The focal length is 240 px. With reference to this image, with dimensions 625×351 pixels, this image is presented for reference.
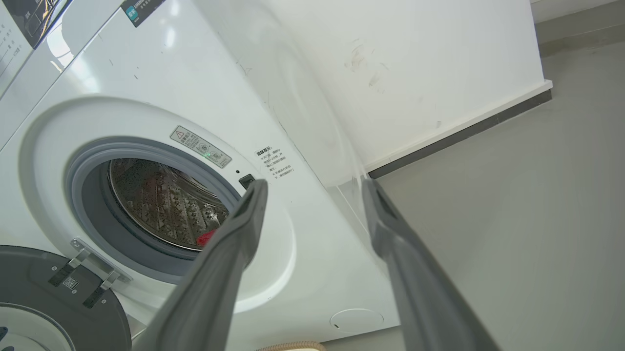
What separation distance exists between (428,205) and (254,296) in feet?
1.955

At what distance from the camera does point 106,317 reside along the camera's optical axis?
466 mm

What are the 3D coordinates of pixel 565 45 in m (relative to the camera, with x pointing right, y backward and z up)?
(1.106, -0.973, 0.555)

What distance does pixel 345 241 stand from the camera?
15.38 inches

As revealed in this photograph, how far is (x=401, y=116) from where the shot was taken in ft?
3.006

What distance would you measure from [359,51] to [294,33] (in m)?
0.225

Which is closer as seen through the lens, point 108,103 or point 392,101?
point 108,103

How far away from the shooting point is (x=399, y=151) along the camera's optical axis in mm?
983

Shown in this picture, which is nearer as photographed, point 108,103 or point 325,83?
point 108,103

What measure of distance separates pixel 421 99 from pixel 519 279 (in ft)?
2.065

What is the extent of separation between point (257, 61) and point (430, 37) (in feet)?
2.337

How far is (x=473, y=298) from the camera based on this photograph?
50.6 centimetres

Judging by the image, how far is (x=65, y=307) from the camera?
42.0 centimetres

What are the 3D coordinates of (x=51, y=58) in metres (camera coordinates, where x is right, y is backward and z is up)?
(-0.311, -0.268, 0.137)

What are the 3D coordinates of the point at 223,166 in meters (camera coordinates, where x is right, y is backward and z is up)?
(-0.127, -0.351, 0.009)

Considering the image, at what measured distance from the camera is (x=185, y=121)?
0.315m

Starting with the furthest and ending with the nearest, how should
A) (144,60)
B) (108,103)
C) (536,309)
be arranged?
(536,309) > (108,103) > (144,60)

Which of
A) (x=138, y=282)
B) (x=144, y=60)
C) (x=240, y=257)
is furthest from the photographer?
(x=138, y=282)

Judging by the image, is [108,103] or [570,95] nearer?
[108,103]

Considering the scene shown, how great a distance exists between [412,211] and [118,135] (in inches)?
31.27

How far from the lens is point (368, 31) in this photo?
78.1 cm

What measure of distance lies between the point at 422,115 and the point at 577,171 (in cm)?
47.0

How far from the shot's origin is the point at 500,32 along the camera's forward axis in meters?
0.745
